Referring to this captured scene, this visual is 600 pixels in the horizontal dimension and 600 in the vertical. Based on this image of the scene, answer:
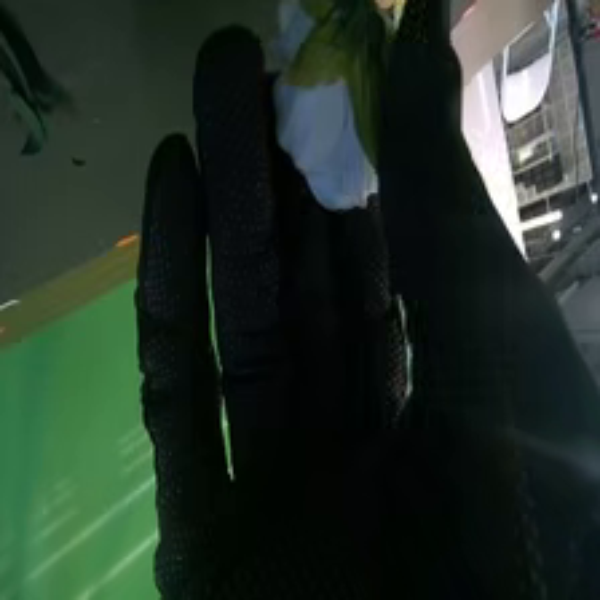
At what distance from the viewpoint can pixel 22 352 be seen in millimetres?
370

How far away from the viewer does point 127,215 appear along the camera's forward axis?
0.246 m

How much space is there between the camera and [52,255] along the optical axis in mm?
229

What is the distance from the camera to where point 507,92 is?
2118 mm

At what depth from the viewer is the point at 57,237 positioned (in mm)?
218

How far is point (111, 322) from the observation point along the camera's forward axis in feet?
1.329

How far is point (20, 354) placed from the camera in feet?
1.211

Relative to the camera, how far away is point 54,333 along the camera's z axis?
0.382 meters
